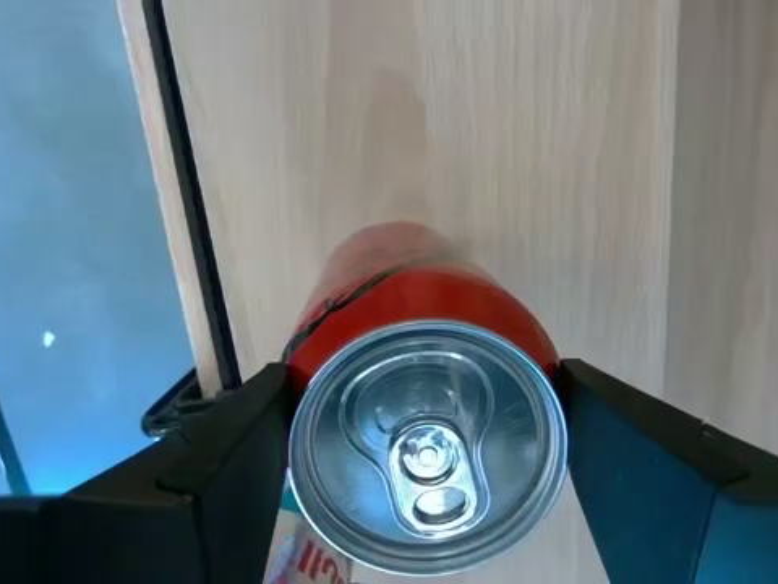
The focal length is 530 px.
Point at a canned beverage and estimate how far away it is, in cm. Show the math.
Location: (428, 435)
Endpoints: (299, 404), (554, 391)
Span in pixels = sqrt((554 - 299)**2 + (404 - 391)**2) = 255 px
Physical span ~ 4.5 cm
Depth = focal length * physical span / span in pixels = 530 * 4.5 / 255 = 9.4 cm
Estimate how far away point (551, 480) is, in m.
0.096
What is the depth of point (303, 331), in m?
0.105
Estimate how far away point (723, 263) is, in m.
0.246
